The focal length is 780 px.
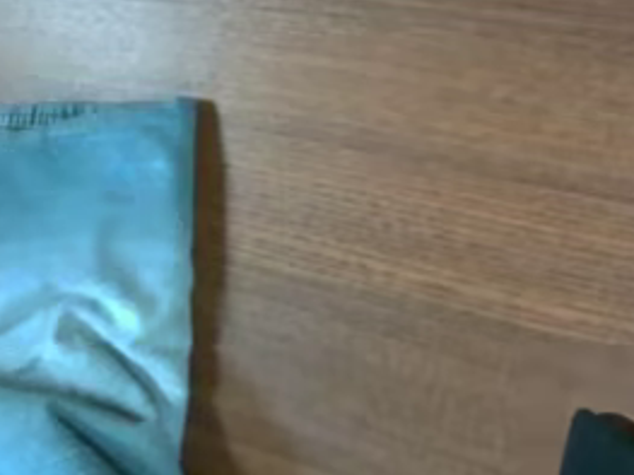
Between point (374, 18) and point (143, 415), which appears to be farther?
point (143, 415)

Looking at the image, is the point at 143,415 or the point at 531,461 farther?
the point at 143,415

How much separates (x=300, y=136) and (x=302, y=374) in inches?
3.85

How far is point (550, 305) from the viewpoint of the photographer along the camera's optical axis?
30.1 centimetres

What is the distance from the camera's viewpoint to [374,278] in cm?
31.6

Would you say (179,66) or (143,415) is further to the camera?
(143,415)

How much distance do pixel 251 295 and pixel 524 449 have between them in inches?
4.63

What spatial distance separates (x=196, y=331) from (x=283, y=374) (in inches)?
1.64

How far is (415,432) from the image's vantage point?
32.2 cm

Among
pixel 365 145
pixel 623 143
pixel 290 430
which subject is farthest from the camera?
pixel 290 430

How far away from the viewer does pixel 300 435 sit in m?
0.334

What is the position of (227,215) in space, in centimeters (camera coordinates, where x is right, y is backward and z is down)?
(-3.8, -32.8, -0.9)

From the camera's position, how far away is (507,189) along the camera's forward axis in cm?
29.8

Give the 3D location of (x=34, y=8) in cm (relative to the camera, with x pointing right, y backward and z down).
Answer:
(-12.9, -33.7, -10.5)

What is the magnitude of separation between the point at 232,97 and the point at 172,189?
46 millimetres

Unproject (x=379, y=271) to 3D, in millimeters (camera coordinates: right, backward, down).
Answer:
(23, -315, 13)

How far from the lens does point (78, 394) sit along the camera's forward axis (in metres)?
0.357

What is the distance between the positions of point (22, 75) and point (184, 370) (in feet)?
0.503

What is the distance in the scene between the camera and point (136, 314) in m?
0.341

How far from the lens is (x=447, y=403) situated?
1.040 feet

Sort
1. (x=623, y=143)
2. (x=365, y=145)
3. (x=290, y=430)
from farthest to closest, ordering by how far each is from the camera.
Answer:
(x=290, y=430) > (x=365, y=145) > (x=623, y=143)

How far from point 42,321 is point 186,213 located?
93 mm

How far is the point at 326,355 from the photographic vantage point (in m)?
0.326
